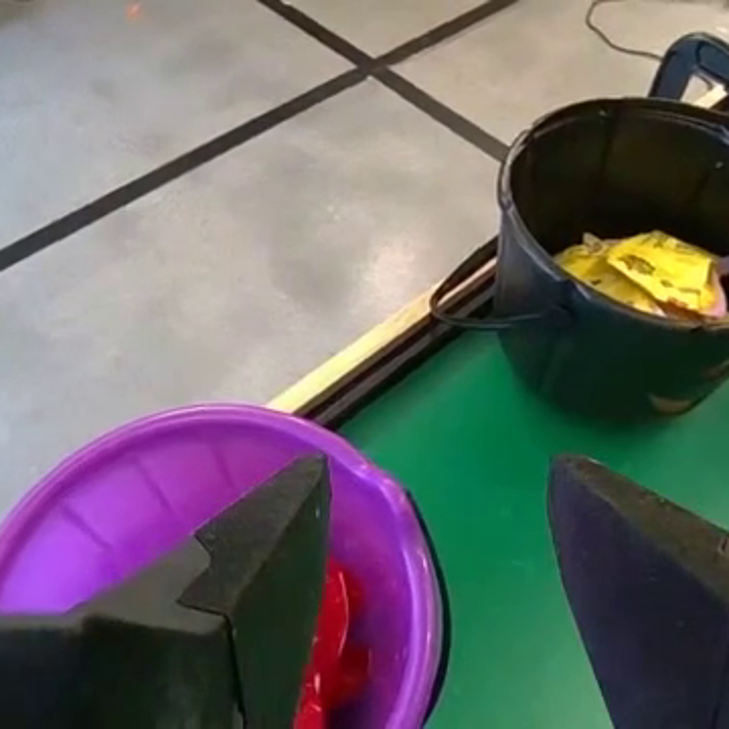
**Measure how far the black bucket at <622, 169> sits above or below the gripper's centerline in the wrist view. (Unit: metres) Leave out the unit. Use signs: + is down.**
-0.034

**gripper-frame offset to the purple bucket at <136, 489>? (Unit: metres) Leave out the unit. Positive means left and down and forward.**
[0.118, 0.088, 0.148]

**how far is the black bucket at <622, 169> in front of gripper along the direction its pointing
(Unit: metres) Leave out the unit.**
0.342

